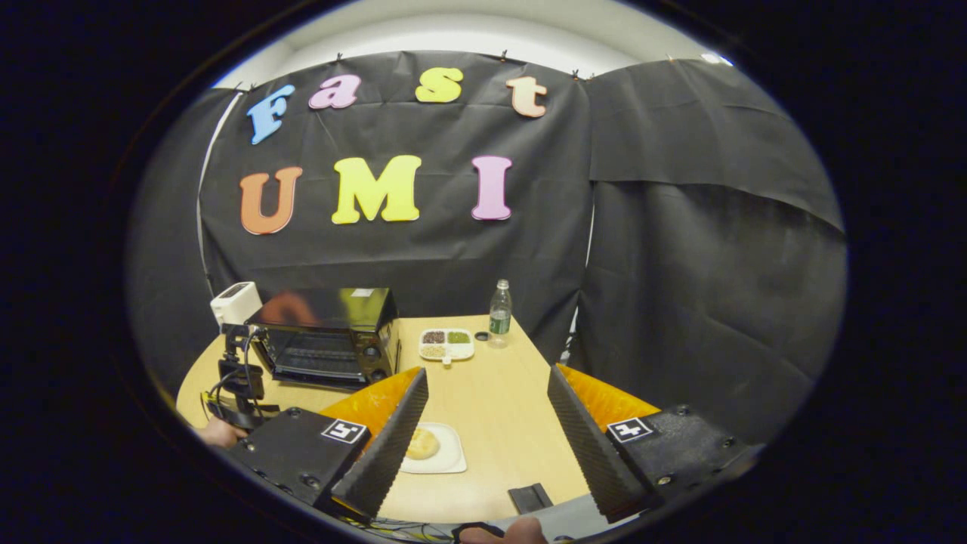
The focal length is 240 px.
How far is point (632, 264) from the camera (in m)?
0.768
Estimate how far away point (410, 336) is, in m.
0.701
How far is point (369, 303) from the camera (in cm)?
50.4
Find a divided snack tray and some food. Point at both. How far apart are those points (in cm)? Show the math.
Divided snack tray: at (438, 346), depth ≈ 64.0 cm
Food: at (424, 444), depth ≈ 30.7 cm
Offset in the image plane ≈ 10.8 cm
Depth offset = 64.0 − 30.7 = 33.3 cm
Distance = √(offset in the image plane² + depth offset²) = √(10.8² + 33.3²) = 35.0 cm
